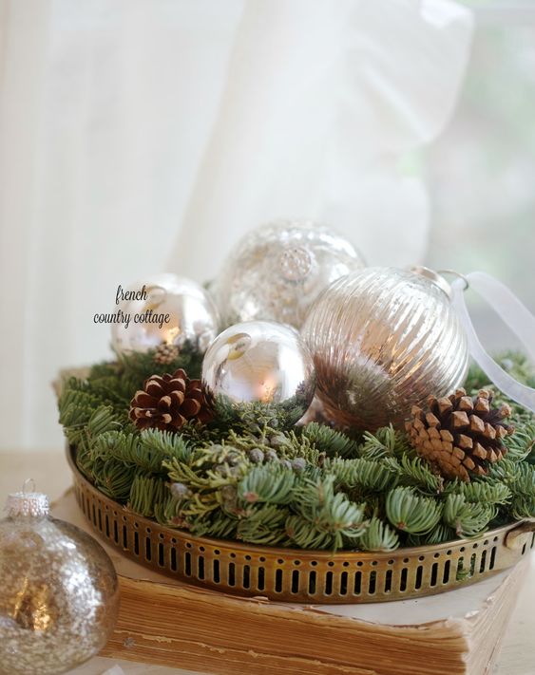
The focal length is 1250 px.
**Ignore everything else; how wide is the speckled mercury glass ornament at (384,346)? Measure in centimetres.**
9.2 cm

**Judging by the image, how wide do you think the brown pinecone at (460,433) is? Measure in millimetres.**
56 mm

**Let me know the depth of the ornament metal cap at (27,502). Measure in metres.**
0.631 m

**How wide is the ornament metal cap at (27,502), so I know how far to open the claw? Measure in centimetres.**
2.2 cm

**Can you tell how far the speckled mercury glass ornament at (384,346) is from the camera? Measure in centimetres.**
72.2 cm

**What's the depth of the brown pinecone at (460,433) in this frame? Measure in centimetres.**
67.4 cm

